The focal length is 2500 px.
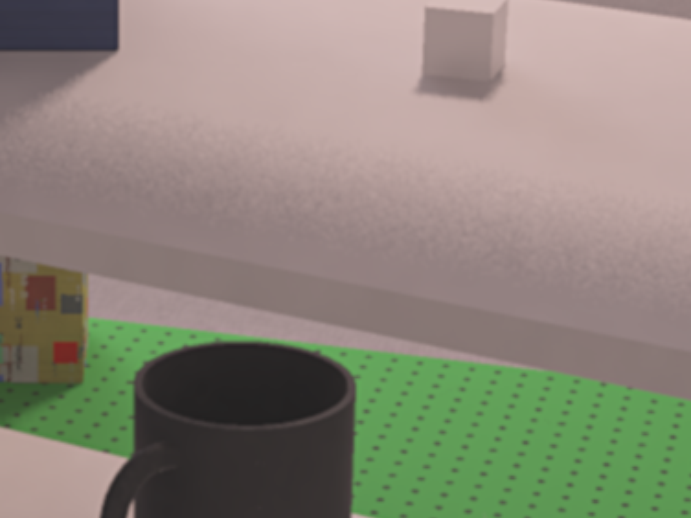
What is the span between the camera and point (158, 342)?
3.952 feet

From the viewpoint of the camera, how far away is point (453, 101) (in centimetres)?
78.1

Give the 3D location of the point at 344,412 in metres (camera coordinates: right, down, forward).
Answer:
(0.000, 0.057, 0.920)

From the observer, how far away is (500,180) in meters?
0.71

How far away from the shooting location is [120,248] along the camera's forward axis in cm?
65.9

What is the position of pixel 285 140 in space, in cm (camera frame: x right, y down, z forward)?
(-1.8, -3.5, 73.9)

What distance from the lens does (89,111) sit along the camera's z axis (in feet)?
2.50

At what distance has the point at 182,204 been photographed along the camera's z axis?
26.87 inches

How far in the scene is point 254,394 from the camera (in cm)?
98.0

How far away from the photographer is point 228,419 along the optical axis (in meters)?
0.98

